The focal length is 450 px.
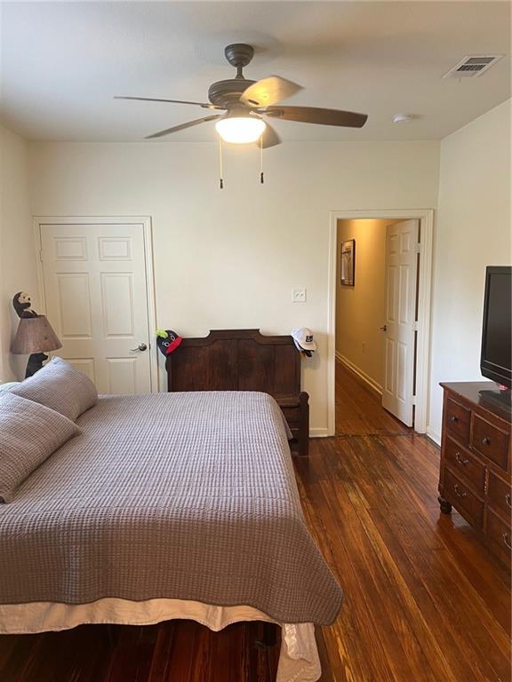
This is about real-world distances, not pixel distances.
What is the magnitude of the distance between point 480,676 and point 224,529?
1188 millimetres

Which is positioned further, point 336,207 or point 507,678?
point 336,207

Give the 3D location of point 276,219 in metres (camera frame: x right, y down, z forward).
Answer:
(0.19, -1.08, 3.97)

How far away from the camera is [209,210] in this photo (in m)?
3.93

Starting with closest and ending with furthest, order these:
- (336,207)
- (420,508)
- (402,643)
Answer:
(402,643) → (420,508) → (336,207)

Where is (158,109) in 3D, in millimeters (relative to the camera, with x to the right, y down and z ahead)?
(-656, -1560, 3016)

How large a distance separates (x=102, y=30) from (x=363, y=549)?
9.64 ft

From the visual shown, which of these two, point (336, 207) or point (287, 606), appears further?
point (336, 207)

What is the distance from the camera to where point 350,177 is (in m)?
3.95

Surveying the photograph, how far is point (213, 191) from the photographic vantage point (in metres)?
3.91

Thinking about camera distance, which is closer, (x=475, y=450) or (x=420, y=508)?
(x=475, y=450)

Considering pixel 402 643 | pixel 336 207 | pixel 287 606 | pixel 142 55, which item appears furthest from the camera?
pixel 336 207

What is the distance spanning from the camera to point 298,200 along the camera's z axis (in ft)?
13.0

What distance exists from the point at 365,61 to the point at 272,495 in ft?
7.29

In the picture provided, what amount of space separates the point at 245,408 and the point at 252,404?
0.08 m

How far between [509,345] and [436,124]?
6.44ft

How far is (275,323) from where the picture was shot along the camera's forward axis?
410cm

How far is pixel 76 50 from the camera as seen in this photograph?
86.2 inches

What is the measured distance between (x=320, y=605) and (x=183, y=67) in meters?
2.61

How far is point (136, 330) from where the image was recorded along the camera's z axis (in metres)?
4.05

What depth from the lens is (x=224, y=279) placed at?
13.2ft

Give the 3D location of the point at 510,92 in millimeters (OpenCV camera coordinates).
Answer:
(1591, -1552, 2797)

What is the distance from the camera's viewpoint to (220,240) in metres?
3.98
